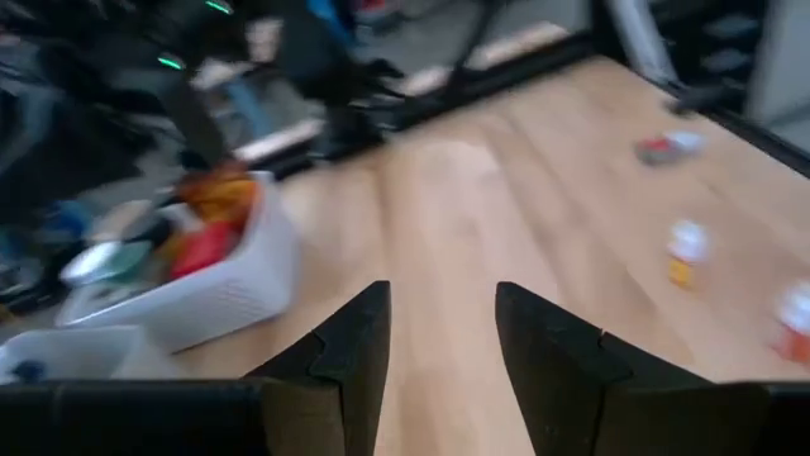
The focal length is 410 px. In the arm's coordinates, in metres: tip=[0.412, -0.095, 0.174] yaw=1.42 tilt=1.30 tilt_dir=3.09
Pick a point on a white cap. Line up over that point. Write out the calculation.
White cap: pixel (690, 241)
Going straight down, the gripper lands: below the image
Error right in the image: about 0.132 m
Error up in the image: about 0.128 m
Image right, in the arm's axes = (cos(yaw), sin(yaw)) = (cos(1.42), sin(1.42)) = (0.150, 0.989)
Image up, in the arm's axes = (-sin(yaw), cos(yaw)) = (-0.989, 0.150)
Move = error right * image right + error up * image up = 0.132 * (0.150, 0.989) + 0.128 * (-0.989, 0.150) = (-0.107, 0.150) m
Goal = tip + move = (0.412, -0.095) + (-0.107, 0.150) = (0.305, 0.055) m
Distance to move = sqrt((-0.107)^2 + 0.150^2) = 0.184 m
Lined up before the move (within 0.02 m)? 0.184 >= 0.02, so no
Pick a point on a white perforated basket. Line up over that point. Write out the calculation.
White perforated basket: pixel (234, 293)
Going straight down, the gripper lands: below the image
Error right in the image: about -0.217 m
Error up in the image: about 0.181 m
Image right, in the arm's axes = (cos(yaw), sin(yaw)) = (cos(1.42), sin(1.42)) = (0.150, 0.989)
Image up, in the arm's axes = (-sin(yaw), cos(yaw)) = (-0.989, 0.150)
Move = error right * image right + error up * image up = -0.217 * (0.150, 0.989) + 0.181 * (-0.989, 0.150) = (-0.212, -0.187) m
Goal = tip + move = (0.412, -0.095) + (-0.212, -0.187) = (0.200, -0.282) m
Distance to move = sqrt((-0.212)^2 + (-0.187)^2) = 0.283 m
Lined up before the move (within 0.02 m)? 0.283 >= 0.02, so no
